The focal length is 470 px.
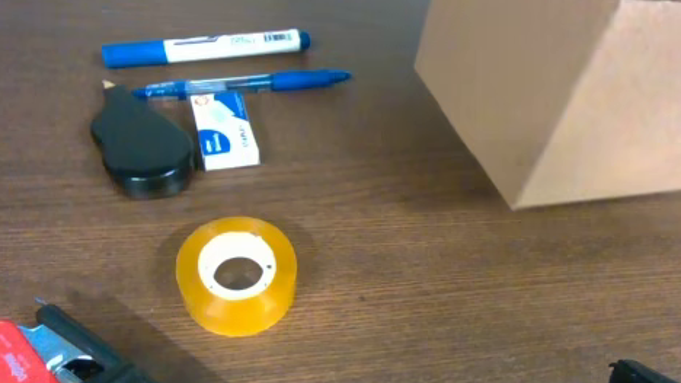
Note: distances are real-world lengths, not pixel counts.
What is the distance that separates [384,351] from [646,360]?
0.456ft

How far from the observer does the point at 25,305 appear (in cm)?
22.1

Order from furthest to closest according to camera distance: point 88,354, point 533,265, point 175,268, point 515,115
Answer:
point 533,265, point 175,268, point 515,115, point 88,354

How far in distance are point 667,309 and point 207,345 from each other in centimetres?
24.8

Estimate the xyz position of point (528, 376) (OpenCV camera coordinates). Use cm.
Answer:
(9.1, 9.0, 21.7)

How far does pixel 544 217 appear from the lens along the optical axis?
0.933ft

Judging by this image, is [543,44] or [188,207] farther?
[188,207]

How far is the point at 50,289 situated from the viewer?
22.7cm

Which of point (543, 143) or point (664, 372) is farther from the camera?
point (664, 372)

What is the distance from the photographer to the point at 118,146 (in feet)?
0.869

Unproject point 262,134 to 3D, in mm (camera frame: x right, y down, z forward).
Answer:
(-48, -35, 306)

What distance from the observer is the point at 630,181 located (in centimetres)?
23.8

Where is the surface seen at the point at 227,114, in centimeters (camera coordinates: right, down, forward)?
(-6.6, -4.5, 29.0)

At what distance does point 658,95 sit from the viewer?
19.5cm

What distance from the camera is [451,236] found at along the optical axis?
26.8 cm

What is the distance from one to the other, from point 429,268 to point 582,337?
88mm

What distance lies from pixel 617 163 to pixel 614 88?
0.174 ft

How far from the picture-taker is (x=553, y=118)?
19.4cm

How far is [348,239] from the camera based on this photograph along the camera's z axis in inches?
10.24

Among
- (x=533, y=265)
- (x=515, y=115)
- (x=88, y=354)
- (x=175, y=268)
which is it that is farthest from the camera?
(x=533, y=265)

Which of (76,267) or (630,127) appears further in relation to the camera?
(76,267)

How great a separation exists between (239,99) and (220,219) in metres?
0.083

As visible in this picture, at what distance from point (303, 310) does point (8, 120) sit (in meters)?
0.210
